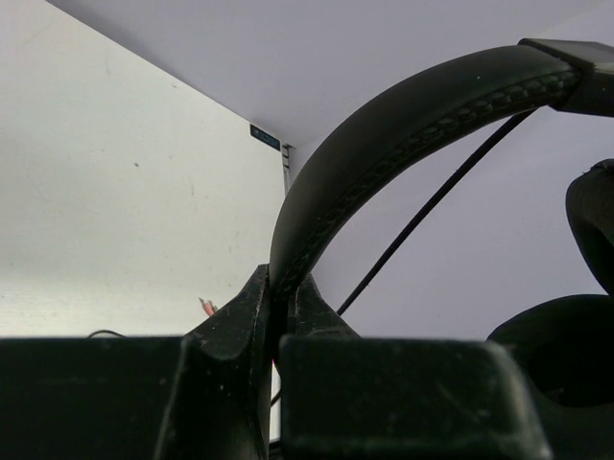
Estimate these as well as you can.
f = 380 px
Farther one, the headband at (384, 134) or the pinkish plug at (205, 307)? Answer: the pinkish plug
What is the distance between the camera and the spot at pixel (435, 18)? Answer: 26 inches
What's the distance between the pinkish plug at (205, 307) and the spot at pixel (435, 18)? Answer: 26 inches
